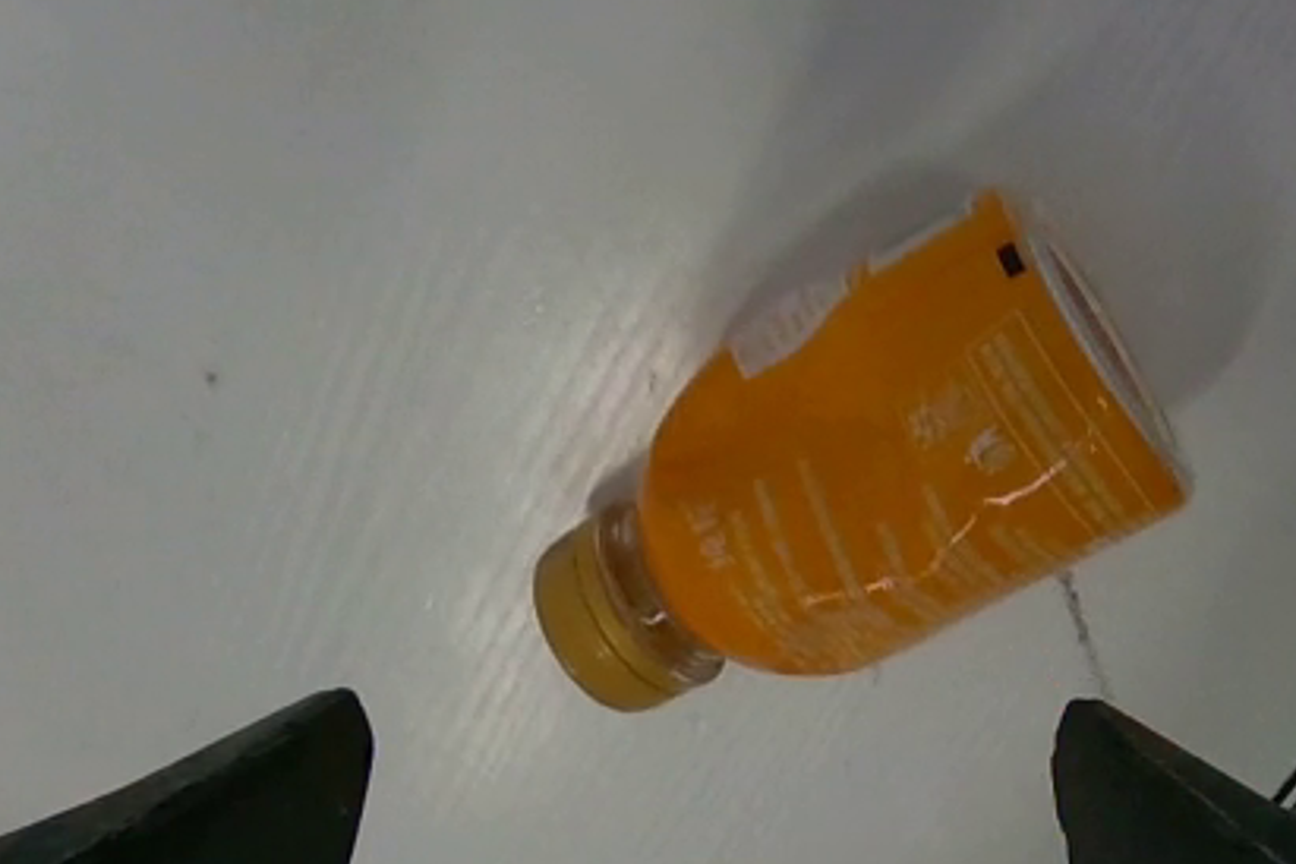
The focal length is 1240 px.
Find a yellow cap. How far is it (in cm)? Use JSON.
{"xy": [588, 629], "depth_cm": 23.4}
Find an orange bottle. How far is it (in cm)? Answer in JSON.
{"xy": [909, 439], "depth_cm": 19.7}
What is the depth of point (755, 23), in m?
0.225
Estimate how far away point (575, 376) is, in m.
0.254
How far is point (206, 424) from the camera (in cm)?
26.7
